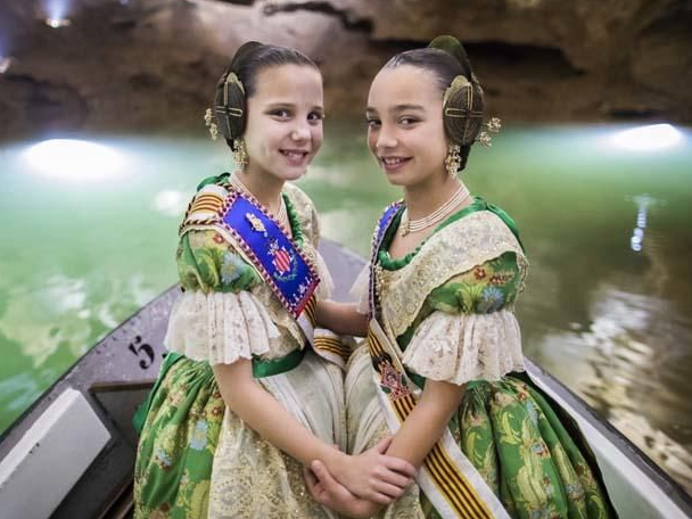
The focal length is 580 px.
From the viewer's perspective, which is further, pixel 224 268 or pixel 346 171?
pixel 346 171

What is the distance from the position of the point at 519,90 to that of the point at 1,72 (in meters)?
9.05

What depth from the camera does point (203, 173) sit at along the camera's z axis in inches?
299

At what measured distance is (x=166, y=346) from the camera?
1260mm

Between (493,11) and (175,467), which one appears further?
(493,11)

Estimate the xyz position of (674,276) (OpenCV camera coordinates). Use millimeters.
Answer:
(2536, 131, 4598)

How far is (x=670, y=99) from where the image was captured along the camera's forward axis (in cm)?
1041

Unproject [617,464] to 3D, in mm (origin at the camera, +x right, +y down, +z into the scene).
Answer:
(723, 549, 1565)

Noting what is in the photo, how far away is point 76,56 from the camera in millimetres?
10029

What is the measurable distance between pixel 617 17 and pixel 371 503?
11.2m

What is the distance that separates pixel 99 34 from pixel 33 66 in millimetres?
1332

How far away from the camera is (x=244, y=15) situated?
10.9m

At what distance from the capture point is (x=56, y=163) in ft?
26.3

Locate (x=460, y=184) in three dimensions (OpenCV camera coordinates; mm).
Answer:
(256, -167, 1323)

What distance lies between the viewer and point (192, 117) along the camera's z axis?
35.1 feet

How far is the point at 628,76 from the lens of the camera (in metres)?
10.7

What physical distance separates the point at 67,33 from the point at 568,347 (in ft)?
32.8

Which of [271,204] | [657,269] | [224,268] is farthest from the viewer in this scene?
[657,269]

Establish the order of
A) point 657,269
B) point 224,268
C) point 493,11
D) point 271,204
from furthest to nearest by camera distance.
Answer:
point 493,11
point 657,269
point 271,204
point 224,268

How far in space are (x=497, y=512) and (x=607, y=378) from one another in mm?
2468

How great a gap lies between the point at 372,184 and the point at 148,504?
6.11 m

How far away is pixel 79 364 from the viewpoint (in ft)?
6.69
